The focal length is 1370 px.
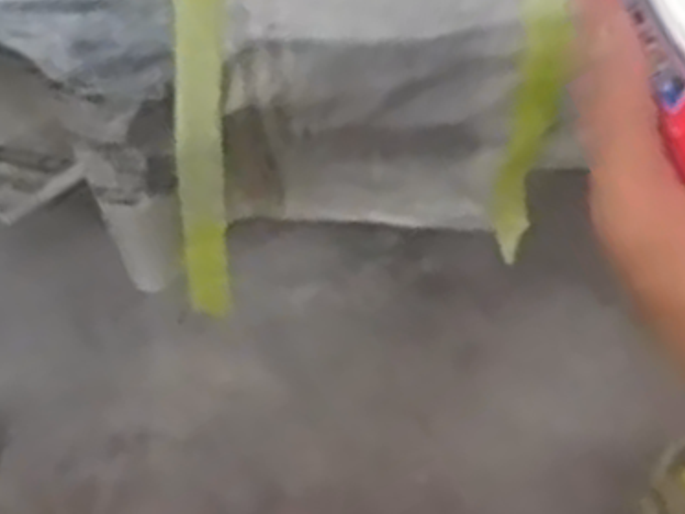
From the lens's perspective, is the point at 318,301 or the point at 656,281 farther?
the point at 318,301

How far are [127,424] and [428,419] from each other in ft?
0.575

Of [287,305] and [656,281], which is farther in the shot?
[287,305]

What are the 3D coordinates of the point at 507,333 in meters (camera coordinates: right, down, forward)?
(0.101, 0.047, 0.832)

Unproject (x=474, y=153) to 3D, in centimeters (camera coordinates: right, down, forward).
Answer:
(5.8, -4.6, 59.9)

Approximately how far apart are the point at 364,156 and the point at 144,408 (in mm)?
259

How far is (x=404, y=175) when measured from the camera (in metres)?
0.625

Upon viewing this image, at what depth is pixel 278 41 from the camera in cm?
52.9

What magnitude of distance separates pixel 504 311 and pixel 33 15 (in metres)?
0.398

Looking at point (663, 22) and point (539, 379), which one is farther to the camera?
point (539, 379)

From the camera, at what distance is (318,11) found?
1.721 feet

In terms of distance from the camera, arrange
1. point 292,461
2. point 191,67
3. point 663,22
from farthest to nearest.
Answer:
point 292,461 > point 191,67 > point 663,22

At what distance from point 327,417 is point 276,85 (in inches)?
12.83

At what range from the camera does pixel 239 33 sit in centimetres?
52.9

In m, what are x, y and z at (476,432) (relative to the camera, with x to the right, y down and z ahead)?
(0.079, 0.103, 0.804)

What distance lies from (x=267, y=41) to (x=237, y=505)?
0.341 m

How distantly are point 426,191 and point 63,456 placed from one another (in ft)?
0.962

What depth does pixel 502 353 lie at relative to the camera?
0.827m

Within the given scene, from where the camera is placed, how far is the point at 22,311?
0.842 m

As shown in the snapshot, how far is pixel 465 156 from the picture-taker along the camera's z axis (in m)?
0.603

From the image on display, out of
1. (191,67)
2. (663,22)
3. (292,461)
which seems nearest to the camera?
(663,22)

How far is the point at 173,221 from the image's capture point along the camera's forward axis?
0.598 metres

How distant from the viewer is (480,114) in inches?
22.13
